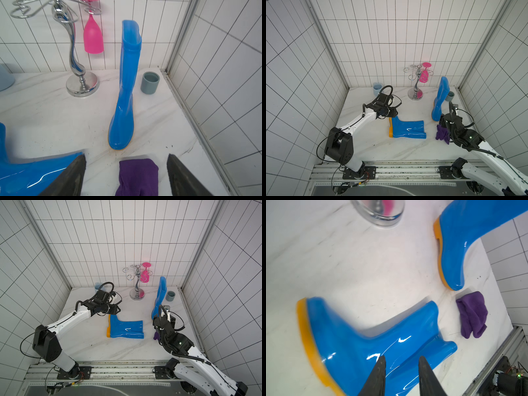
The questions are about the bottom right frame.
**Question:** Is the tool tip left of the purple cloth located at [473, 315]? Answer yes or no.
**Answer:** yes

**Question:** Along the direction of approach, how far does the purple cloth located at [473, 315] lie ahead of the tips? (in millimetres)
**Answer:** 214 mm

